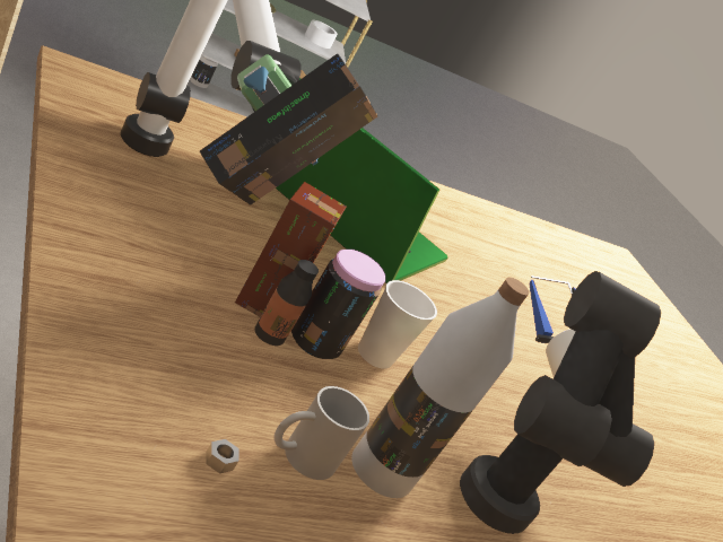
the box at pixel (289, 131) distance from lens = 846 mm
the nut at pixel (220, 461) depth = 933 mm
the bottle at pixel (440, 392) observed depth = 964 mm
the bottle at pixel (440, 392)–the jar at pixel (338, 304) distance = 240 mm
